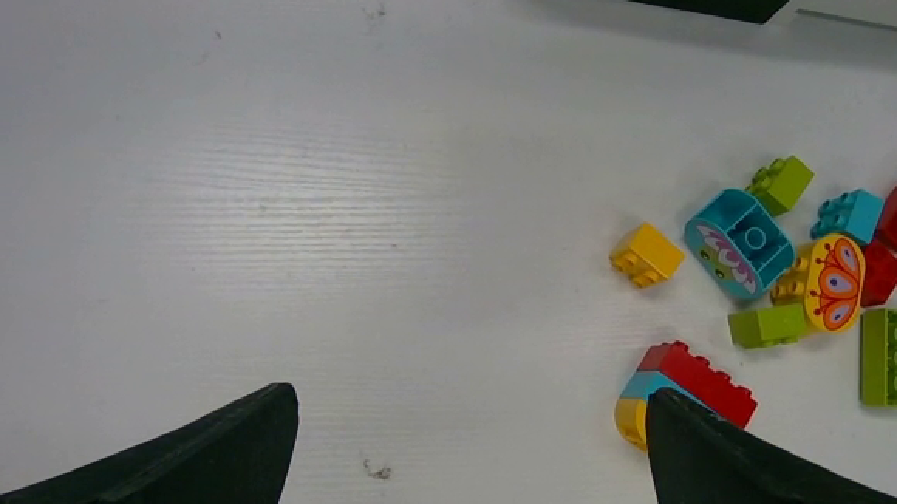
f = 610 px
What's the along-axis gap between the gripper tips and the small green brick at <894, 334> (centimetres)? 16.1
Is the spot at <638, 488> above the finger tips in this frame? no
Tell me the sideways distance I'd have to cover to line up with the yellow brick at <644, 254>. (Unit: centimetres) right by 9.4
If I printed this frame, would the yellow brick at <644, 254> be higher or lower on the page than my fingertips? higher
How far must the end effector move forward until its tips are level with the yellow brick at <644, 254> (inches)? 6.8
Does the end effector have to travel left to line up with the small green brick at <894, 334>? no
